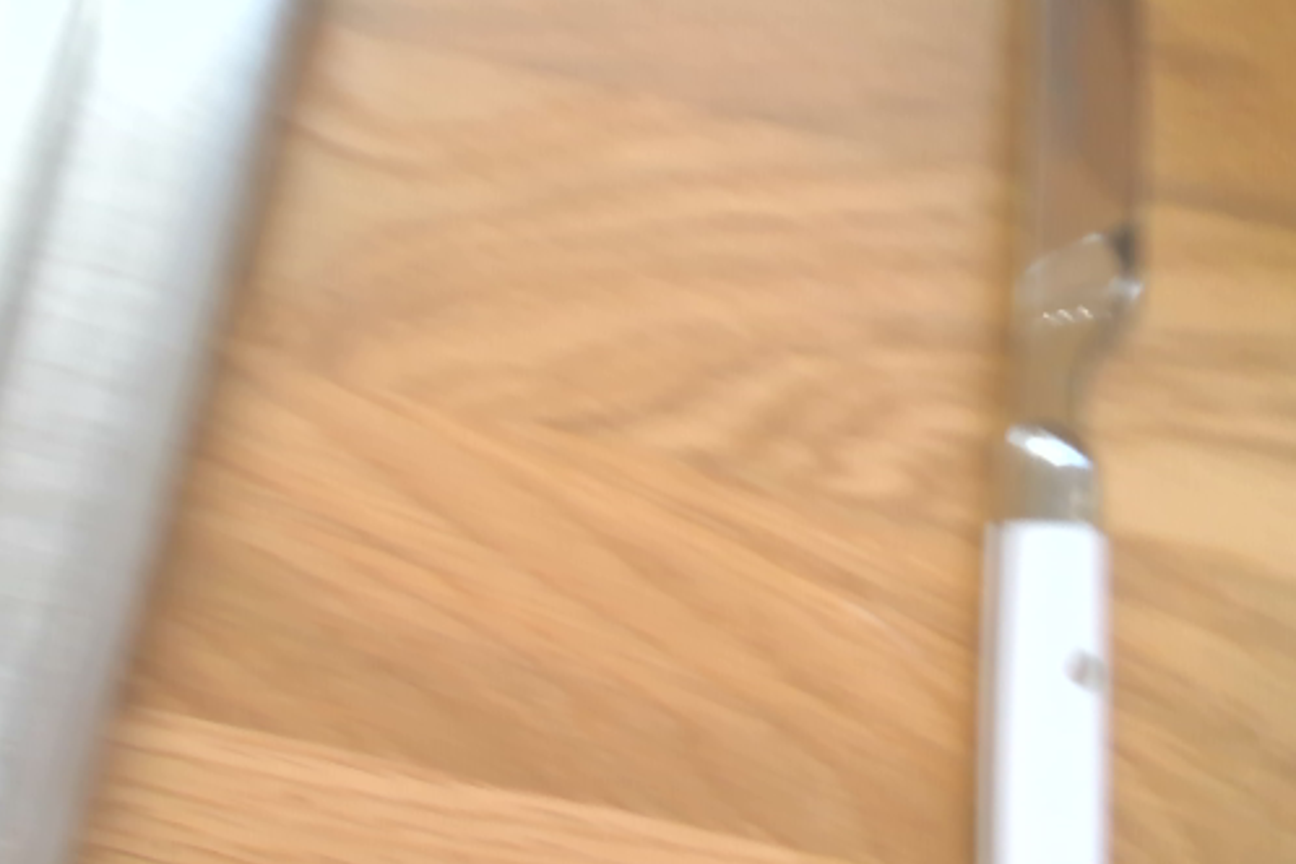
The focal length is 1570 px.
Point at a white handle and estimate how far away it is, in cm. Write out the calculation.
Position in the image: (1044, 795)
Edges: (982, 787), (1107, 787)
Size in the image = 1107 − 982 = 125 px
True size ≈ 1.6 cm
Depth = focal length × true size / size in the image = 1570 × 1.6 / 125 = 20.1 cm
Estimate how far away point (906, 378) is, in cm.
21.8
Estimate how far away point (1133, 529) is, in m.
0.217
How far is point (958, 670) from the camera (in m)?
0.215
